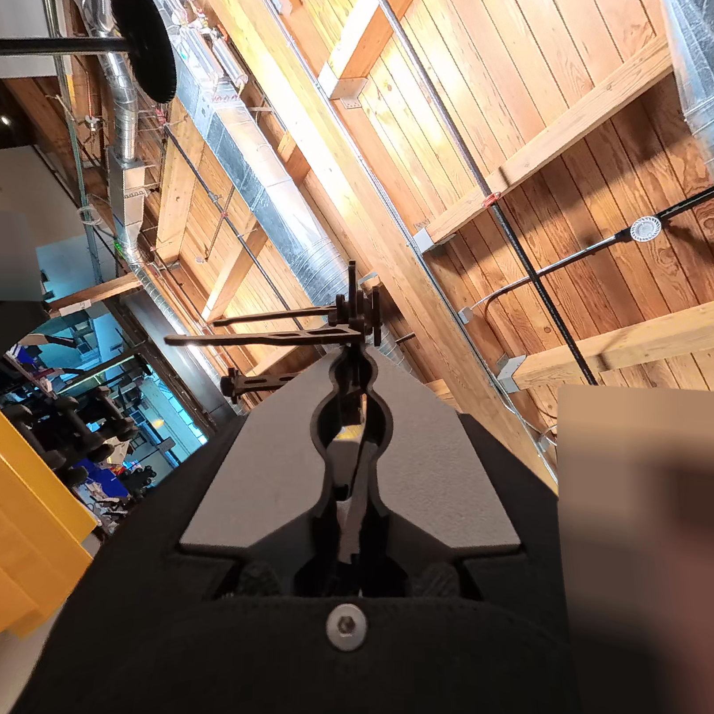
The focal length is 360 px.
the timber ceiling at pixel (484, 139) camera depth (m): 2.37
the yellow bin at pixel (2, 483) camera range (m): 0.31
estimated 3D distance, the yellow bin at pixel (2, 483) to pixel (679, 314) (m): 2.83
